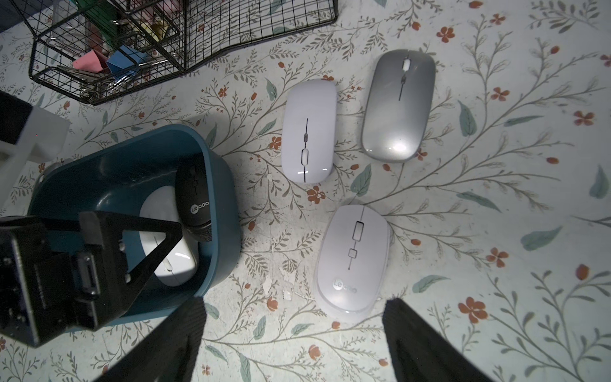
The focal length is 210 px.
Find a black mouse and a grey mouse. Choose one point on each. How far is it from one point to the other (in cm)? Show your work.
Black mouse: at (192, 183), depth ≈ 24.1 cm
Grey mouse: at (397, 110), depth ≈ 20.4 cm
Difference across the image ≈ 22.4 cm
Depth difference = 24.1 - 20.4 = 3.7 cm
Distance = √(difference across the image² + depth difference²) = √(22.4² + 3.7²) = 22.7 cm
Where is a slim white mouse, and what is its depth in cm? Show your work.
Pixel: (353, 256)
Opposite edges: (318, 254), (384, 272)
Span in pixels = √((384 - 318)² + (272 - 254)²) = 68 px
Physical span ≈ 5.8 cm
Depth = focal length · physical span / span in pixels = 210 · 5.8 / 68 = 17.9 cm
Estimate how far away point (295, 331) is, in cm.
21.8
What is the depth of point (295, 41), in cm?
27.9
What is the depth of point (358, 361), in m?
0.20
